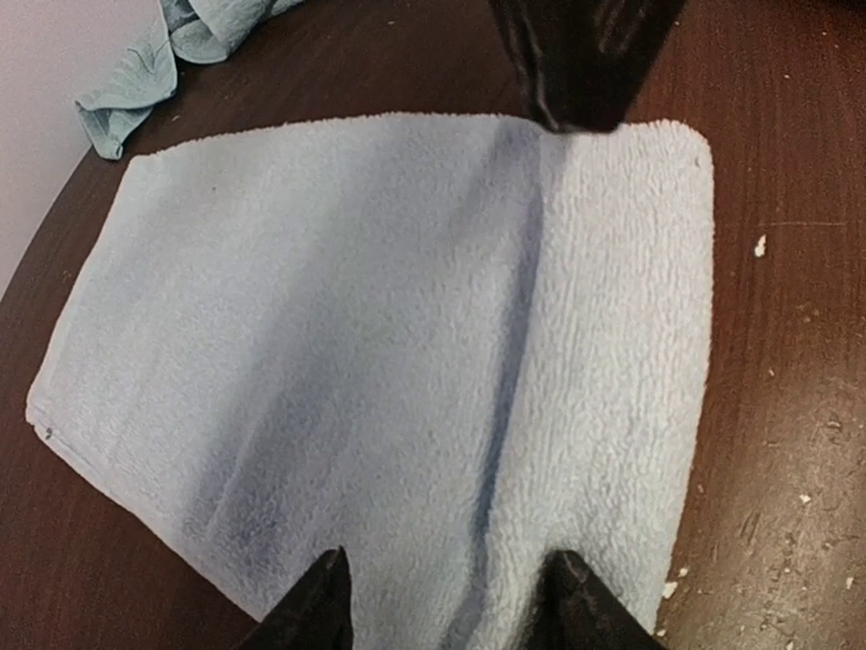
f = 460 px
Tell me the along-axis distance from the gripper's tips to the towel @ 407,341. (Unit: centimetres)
5.3 cm.
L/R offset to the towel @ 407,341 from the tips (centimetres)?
Left by 1.2 cm.
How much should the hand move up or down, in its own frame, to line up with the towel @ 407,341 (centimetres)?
Up by 3.3 cm.
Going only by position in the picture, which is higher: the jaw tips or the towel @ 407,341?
The towel @ 407,341.
